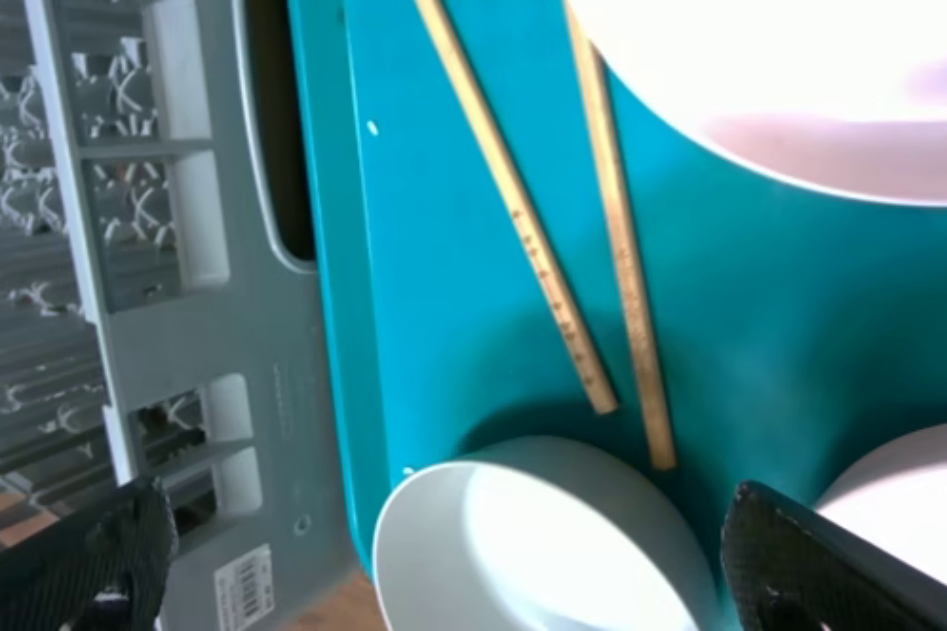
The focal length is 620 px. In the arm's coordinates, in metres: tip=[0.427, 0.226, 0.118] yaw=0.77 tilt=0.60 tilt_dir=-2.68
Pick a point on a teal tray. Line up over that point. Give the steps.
Teal tray: at (858, 316)
Spot straight below the gripper: (659, 315)
Error right in the image ≈ 0.052 m
Error up in the image ≈ 0.009 m
Image right, in the arm's axes = (cos(yaw), sin(yaw)) = (cos(0.77), sin(0.77)) = (0.718, 0.696)
Image up, in the arm's axes = (-sin(yaw), cos(yaw)) = (-0.696, 0.718)
Move = error right · image right + error up · image up = 0.052 · (0.718, 0.696) + 0.009 · (-0.696, 0.718) = (0.031, 0.043) m
New position = tip + move = (0.427, 0.226) + (0.031, 0.043) = (0.458, 0.269) m
Length of the move = √(0.031² + 0.043²) = 0.053 m
Lined up already (within 0.02 m)? 0.053 ≥ 0.02, so no
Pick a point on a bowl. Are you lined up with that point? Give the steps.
Bowl: at (533, 538)
Spot straight below the gripper: (659, 315)
Error right in the image ≈ -0.039 m
Error up in the image ≈ -0.097 m
Image right, in the arm's axes = (cos(yaw), sin(yaw)) = (cos(0.77), sin(0.77)) = (0.718, 0.696)
Image up, in the arm's axes = (-sin(yaw), cos(yaw)) = (-0.696, 0.718)
Move = error right · image right + error up · image up = -0.039 · (0.718, 0.696) + (-0.097) · (-0.696, 0.718) = (0.040, -0.097) m
New position = tip + move = (0.427, 0.226) + (0.040, -0.097) = (0.467, 0.129) m
Length of the move = √(0.040² + (-0.097)²) = 0.105 m
Lined up (within 0.02 m)? 0.105 ≥ 0.02, so no
